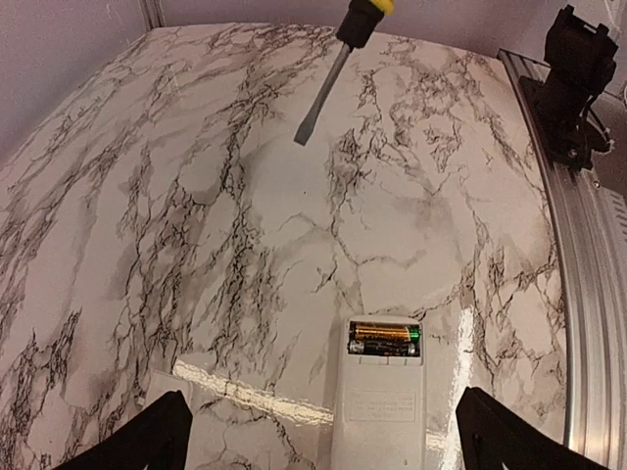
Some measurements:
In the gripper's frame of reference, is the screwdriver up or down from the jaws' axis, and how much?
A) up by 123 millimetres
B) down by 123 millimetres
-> A) up by 123 millimetres
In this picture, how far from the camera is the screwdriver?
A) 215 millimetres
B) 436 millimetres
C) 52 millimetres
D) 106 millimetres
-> D) 106 millimetres
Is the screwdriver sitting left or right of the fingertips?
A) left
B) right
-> B) right
